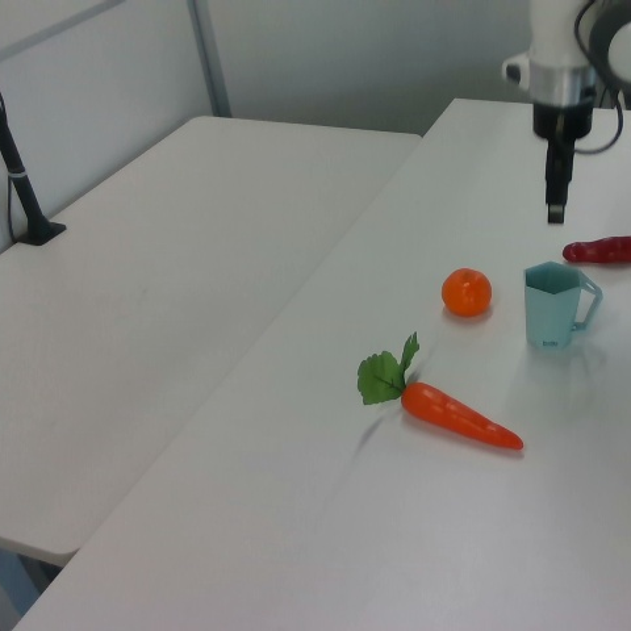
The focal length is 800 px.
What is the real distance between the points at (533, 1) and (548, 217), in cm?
27.6
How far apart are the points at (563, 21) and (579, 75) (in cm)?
6.9
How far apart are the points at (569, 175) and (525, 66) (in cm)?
15.0
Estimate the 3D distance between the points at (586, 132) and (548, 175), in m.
0.07
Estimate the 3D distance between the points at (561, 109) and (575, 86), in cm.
5.9
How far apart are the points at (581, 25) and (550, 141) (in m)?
0.15
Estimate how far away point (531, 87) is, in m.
0.98
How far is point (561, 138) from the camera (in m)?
1.00
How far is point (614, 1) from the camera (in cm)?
83.7
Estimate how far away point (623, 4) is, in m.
0.82
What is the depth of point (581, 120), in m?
0.99
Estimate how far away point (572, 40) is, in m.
0.92
